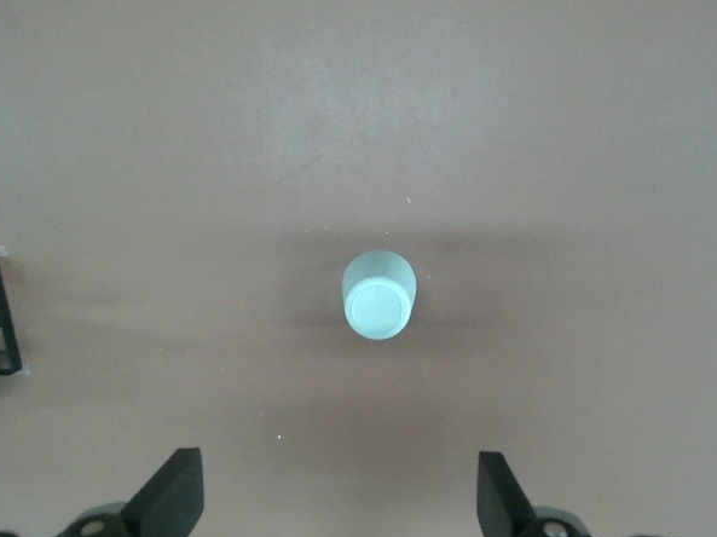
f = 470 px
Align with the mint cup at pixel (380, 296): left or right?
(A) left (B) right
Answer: B
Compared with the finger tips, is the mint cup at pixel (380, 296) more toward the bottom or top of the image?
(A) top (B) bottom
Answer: A
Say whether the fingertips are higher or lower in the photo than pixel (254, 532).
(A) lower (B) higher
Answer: B
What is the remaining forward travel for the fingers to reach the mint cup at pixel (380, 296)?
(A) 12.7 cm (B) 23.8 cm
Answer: B
